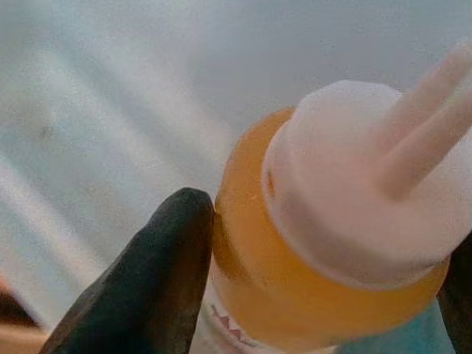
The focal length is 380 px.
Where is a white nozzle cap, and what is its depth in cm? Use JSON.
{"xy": [370, 192], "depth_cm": 6.2}
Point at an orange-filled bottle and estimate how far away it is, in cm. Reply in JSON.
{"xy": [344, 204], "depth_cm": 6.0}
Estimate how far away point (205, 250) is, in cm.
8.5
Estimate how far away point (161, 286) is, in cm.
6.3
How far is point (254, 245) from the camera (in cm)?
7.0
